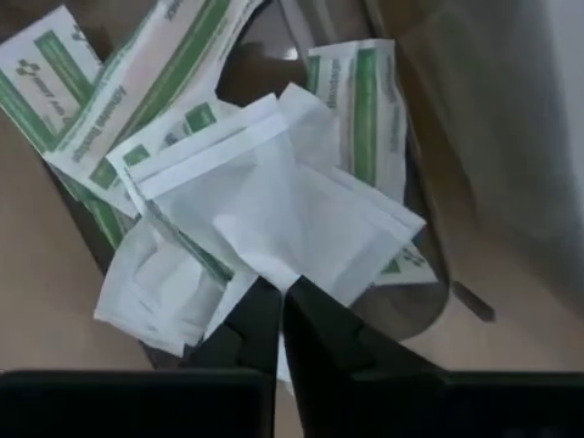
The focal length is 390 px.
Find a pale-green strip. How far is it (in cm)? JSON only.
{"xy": [49, 44], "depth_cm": 11.4}
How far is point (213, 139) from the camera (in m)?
0.11
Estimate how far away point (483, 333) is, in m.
0.15
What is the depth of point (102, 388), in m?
0.04
